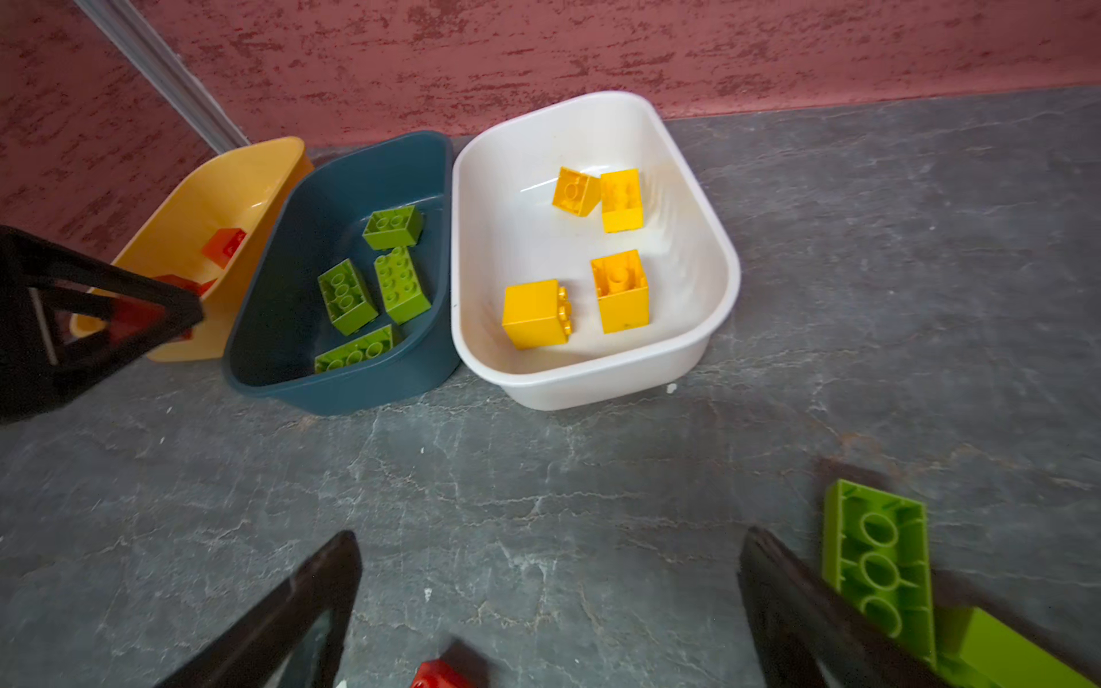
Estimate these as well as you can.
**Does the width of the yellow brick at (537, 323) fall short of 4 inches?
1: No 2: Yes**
2: Yes

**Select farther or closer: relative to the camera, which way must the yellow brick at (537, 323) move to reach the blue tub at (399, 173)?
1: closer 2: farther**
2: farther

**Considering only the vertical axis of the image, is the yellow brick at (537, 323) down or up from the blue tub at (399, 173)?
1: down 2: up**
1: down

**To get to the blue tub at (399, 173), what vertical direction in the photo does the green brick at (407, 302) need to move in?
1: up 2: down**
1: up

